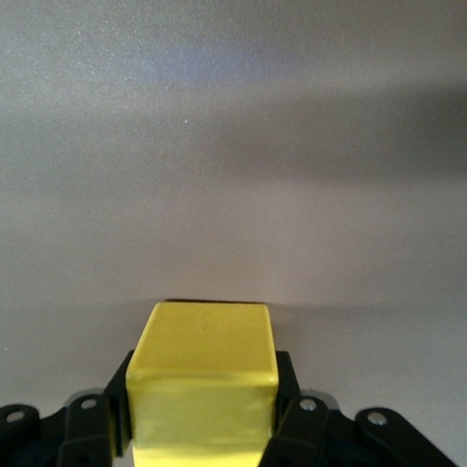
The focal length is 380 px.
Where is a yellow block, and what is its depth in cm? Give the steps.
Position in the image: (201, 378)
Opposite edges: (126, 384), (277, 384)
Span in the image = 277 − 126 = 151 px
Actual span ≈ 4.9 cm
Depth = focal length × actual span / span in the image = 380 × 4.9 / 151 = 12.3 cm
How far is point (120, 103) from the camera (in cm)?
14.0
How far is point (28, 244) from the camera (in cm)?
16.4
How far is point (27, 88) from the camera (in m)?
0.141
